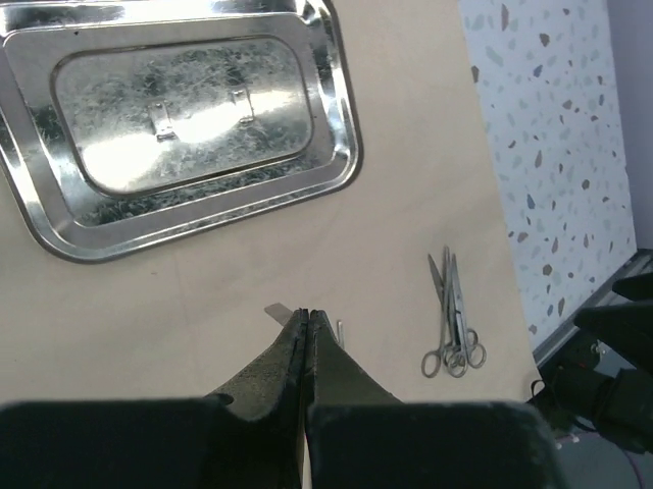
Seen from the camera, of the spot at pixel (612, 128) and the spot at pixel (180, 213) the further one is the spot at pixel (612, 128).
